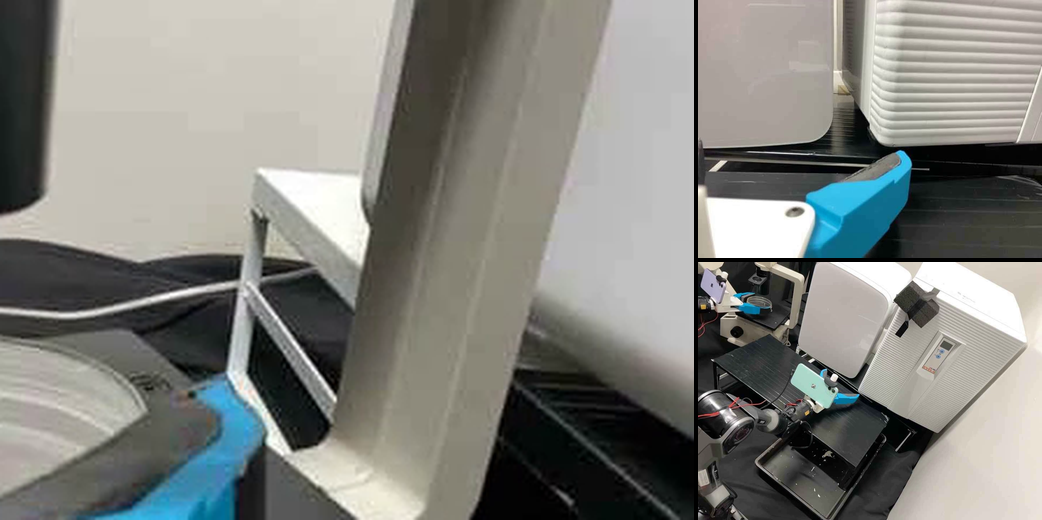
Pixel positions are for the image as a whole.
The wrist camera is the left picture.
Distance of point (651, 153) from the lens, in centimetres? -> 35.6 cm.
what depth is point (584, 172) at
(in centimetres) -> 38.4 cm.
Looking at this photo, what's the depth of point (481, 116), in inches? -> 9.8 in.
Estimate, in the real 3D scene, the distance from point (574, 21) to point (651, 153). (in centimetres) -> 12.8 cm.
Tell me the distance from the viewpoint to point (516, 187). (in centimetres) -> 24.9 cm.
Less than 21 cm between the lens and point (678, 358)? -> Nope.
